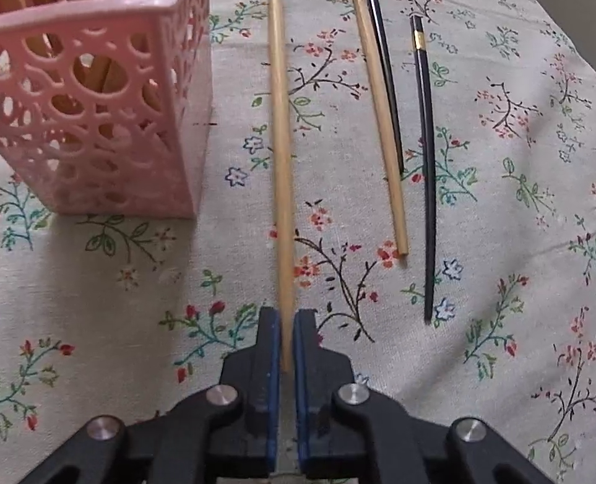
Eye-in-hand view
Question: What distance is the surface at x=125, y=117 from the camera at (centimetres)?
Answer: It's 8.8 centimetres away.

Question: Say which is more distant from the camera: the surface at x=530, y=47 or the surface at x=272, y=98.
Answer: I'd go with the surface at x=530, y=47.

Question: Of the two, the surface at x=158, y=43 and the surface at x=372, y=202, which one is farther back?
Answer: The surface at x=372, y=202 is deeper.

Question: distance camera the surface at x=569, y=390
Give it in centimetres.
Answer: It's about 13.9 centimetres away.

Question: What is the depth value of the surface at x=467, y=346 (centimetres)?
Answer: The surface at x=467, y=346 sits about 14.2 centimetres away.

